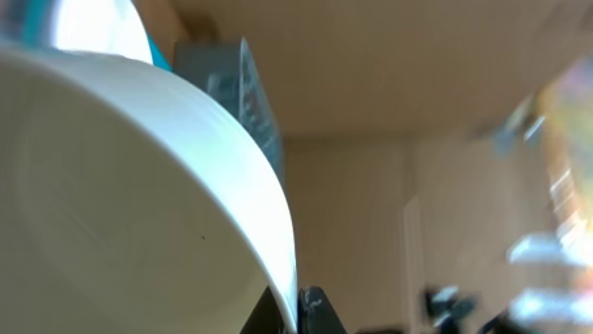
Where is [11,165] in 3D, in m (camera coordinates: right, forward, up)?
(-0.074, 0.109, 0.000)

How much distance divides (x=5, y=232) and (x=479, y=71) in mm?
870

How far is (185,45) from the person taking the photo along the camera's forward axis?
63.4 cm

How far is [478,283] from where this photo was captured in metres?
1.139

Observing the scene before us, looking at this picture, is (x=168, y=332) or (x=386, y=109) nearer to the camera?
(x=168, y=332)

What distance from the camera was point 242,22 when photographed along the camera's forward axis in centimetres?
67.8

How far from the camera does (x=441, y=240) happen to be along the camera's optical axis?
1.174 m

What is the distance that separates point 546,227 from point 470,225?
0.686 feet

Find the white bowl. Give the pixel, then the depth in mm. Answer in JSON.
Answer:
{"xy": [71, 231], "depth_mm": 117}

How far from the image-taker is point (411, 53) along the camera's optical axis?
2.518ft

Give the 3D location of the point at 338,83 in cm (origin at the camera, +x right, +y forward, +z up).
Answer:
(8.7, 88.6, 17.5)

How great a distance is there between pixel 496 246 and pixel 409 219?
0.804ft

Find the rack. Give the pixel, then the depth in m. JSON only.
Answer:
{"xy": [231, 81], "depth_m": 0.617}

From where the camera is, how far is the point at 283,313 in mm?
71

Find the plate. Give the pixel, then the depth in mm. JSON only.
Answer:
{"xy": [100, 17], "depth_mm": 370}

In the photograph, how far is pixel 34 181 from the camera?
11.3 centimetres

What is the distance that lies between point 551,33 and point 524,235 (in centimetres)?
65.2

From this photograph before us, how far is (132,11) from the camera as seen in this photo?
42.4 cm

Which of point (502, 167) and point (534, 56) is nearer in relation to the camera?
point (534, 56)

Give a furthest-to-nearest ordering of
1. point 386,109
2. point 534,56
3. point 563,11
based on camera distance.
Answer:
point 386,109, point 534,56, point 563,11
